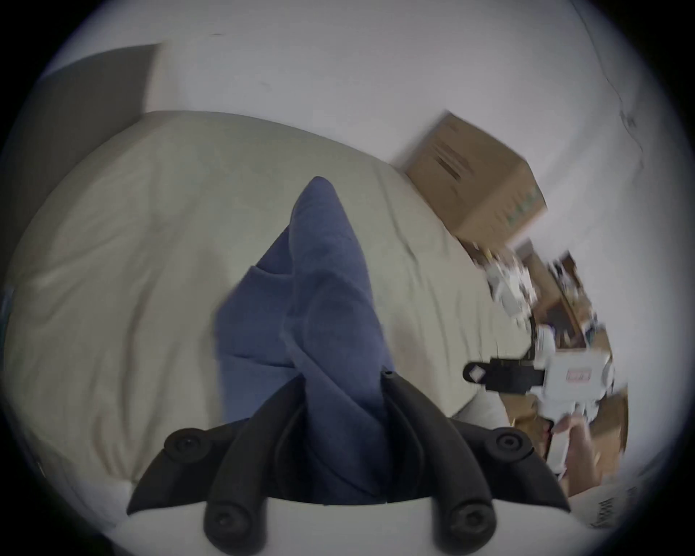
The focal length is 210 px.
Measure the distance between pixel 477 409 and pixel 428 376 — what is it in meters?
0.16

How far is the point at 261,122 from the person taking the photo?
689mm

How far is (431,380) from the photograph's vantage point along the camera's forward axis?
0.32m

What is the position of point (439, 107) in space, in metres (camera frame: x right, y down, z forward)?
(0.514, -0.959, 0.810)

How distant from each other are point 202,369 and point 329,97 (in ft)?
3.58

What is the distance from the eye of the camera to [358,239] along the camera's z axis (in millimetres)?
460

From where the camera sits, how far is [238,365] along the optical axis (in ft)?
0.63

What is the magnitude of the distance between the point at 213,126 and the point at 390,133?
880 mm

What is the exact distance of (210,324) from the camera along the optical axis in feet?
0.70

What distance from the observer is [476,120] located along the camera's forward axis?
0.87 m

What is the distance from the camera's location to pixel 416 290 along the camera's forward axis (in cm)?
44.9

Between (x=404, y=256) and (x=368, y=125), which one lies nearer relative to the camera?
(x=404, y=256)

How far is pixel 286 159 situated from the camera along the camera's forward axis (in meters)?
0.55

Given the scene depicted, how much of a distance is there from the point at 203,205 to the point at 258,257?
0.16 meters

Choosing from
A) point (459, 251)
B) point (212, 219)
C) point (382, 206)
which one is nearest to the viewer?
point (212, 219)

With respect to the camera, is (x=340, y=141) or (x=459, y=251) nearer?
(x=459, y=251)

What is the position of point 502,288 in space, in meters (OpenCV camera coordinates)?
(0.664, 0.042, 0.727)

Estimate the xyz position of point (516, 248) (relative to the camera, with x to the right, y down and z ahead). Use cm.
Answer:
(206.6, -37.8, 195.6)

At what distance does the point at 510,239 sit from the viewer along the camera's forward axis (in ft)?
3.16

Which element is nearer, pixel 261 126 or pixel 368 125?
pixel 261 126

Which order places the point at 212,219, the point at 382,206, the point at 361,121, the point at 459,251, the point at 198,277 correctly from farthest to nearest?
the point at 361,121 > the point at 459,251 > the point at 382,206 > the point at 212,219 > the point at 198,277

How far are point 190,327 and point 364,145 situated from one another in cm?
114.3

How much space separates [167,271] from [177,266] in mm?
18
